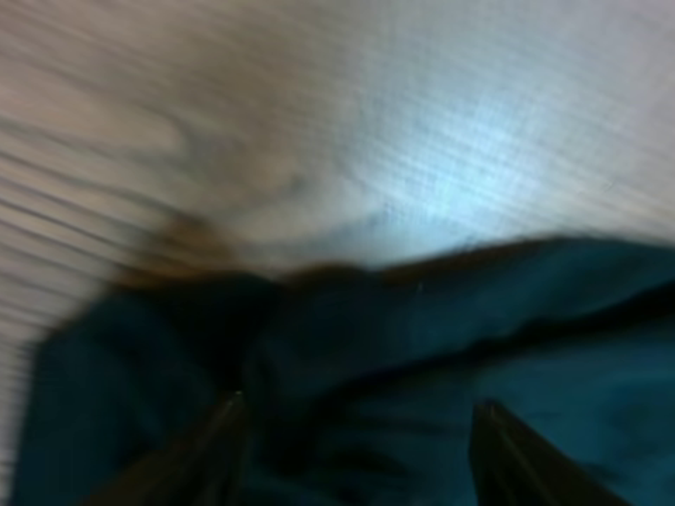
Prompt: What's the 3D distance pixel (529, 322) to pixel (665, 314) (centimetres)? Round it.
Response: ~5cm

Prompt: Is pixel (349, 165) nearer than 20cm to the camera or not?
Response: yes

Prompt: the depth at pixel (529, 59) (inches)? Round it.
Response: ~6in

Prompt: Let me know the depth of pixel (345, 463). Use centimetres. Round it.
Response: ~15cm

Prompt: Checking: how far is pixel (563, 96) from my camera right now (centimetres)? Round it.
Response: ~14cm

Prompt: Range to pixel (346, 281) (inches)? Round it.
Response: ~6in

